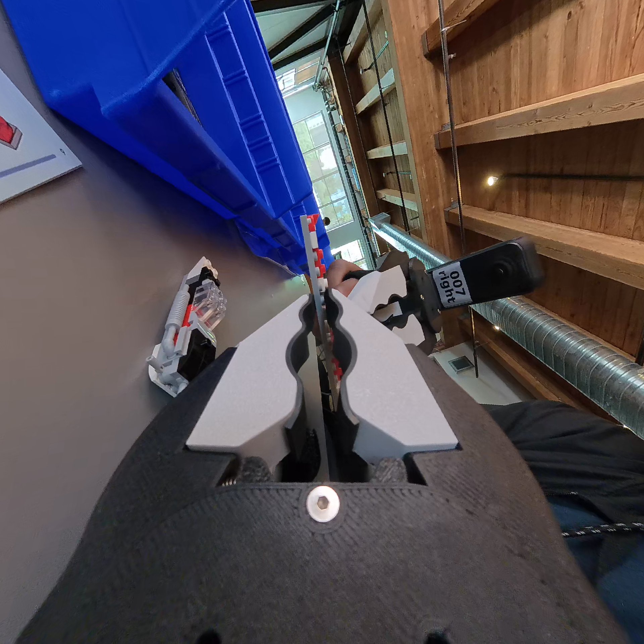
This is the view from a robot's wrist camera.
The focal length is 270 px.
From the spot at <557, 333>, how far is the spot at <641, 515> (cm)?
The estimated distance from the spot at <641, 515> to the spot at <557, 333> is 294.7 centimetres.
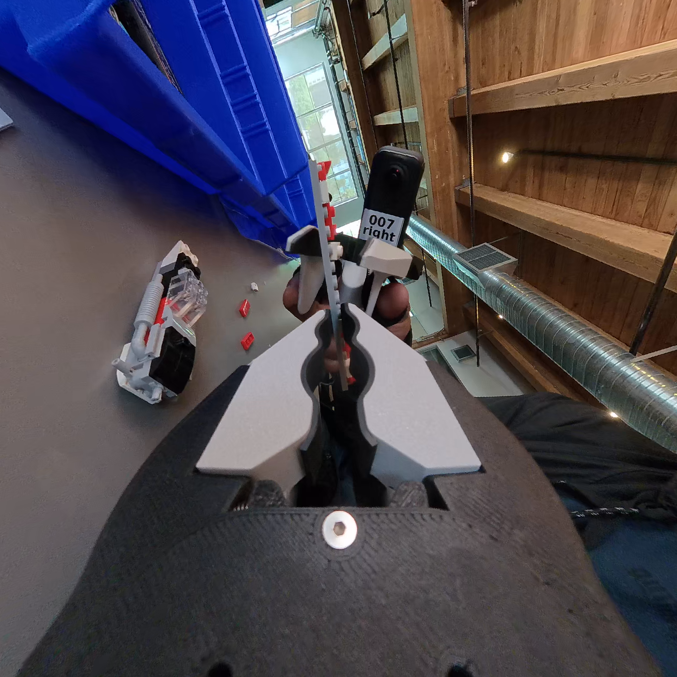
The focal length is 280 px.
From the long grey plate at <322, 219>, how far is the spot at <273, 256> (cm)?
The estimated distance from the spot at <273, 256> to the long grey plate at <322, 219> is 37.6 centimetres.
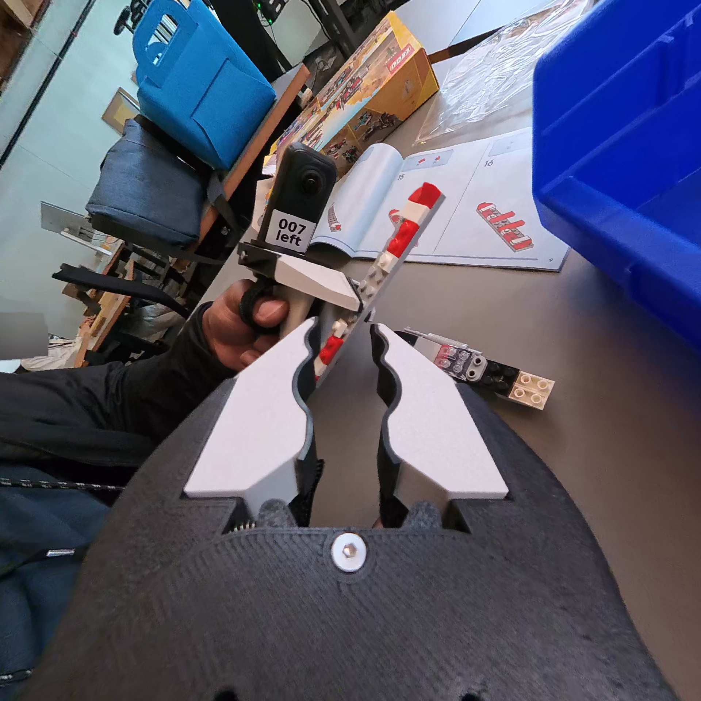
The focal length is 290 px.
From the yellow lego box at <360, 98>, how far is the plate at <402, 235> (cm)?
The estimated distance from the plate at <402, 235> to the yellow lego box at <360, 98> is 34.1 centimetres.
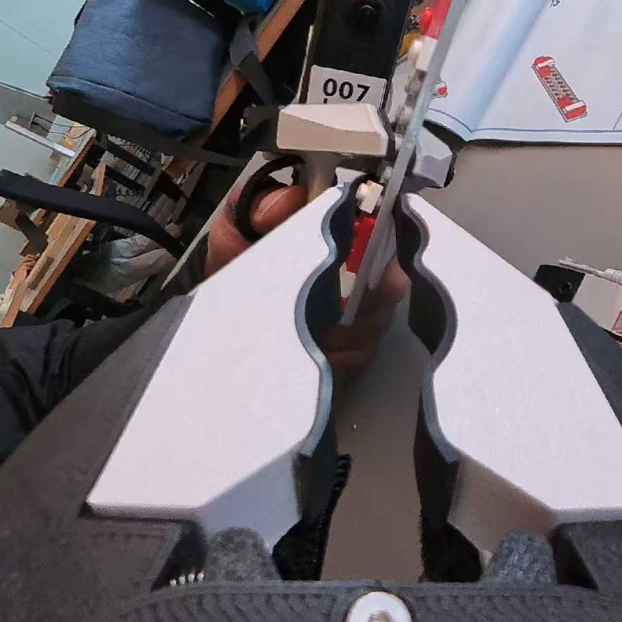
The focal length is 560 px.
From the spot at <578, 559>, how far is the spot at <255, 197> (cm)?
The estimated distance from the spot at <255, 197> to the spot at <578, 559> is 17.5 centimetres.
